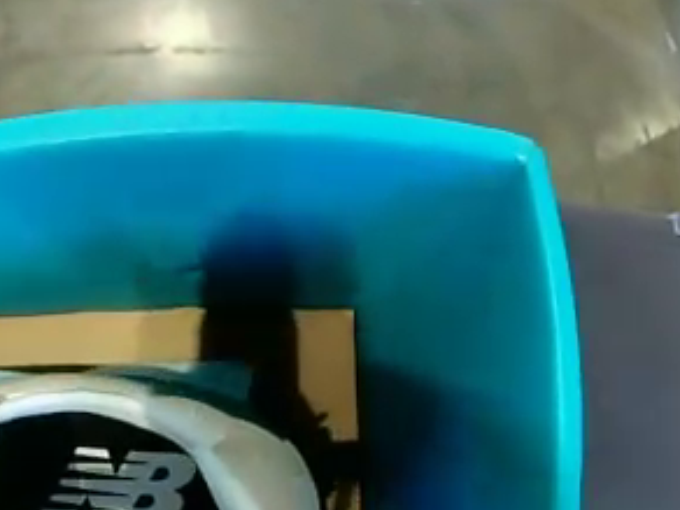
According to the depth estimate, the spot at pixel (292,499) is 10.2 centimeters from the camera.
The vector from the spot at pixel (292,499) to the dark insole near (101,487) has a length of 8.7 centimeters.
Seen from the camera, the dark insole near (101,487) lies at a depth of 14.3 centimeters.
